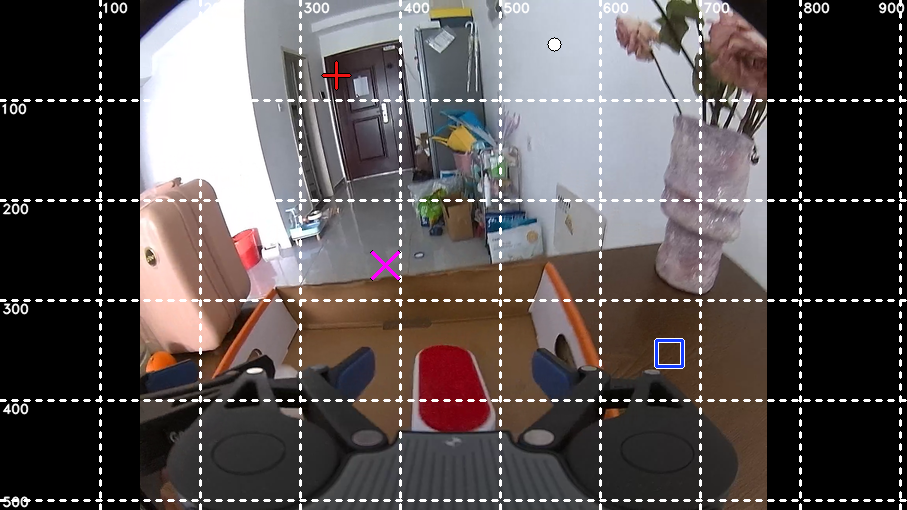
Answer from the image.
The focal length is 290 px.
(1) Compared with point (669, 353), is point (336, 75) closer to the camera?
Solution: no
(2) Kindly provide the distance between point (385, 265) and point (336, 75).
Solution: roughly 338 centimeters
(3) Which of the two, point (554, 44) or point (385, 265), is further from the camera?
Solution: point (385, 265)
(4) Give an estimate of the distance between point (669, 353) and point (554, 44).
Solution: roughly 126 centimeters
